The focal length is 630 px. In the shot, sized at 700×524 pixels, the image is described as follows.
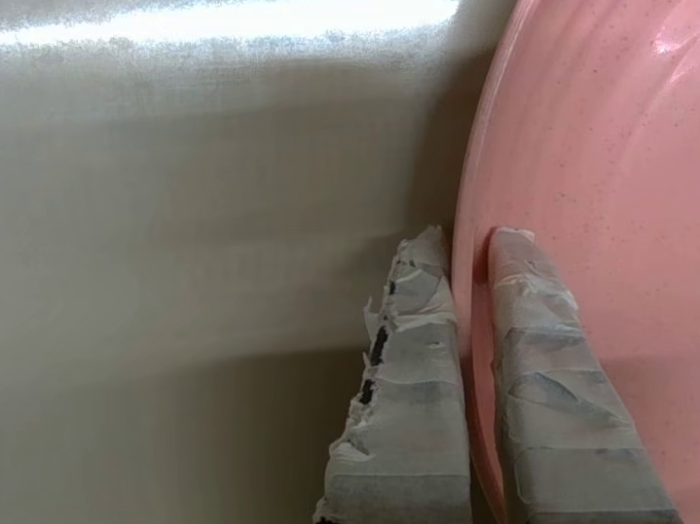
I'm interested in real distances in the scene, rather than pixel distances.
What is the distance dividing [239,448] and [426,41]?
96 millimetres

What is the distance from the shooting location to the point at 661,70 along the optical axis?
0.446 feet

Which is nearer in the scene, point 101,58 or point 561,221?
point 101,58

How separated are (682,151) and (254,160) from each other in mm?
97

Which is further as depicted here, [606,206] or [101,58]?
[606,206]

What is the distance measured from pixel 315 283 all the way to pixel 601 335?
7.0 cm

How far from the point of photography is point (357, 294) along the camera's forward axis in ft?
0.440

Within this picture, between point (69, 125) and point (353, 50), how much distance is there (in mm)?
53

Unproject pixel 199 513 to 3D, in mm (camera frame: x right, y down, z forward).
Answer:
(-35, 59, 150)

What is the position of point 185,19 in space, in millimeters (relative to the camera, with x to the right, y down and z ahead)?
(-29, -43, 117)

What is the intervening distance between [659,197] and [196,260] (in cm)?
10.4

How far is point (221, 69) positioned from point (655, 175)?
9.7cm

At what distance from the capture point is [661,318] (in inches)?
5.82

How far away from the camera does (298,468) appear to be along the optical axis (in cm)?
14.7

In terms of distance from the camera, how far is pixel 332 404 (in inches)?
5.57

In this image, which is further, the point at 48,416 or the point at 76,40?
the point at 48,416

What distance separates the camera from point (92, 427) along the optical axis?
0.140 meters

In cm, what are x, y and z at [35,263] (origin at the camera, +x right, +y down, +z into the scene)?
(-5.9, 0.1, 12.7)

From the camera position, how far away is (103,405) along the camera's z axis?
0.454 ft

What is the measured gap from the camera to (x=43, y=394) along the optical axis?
0.137 meters

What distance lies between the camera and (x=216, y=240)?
129 millimetres
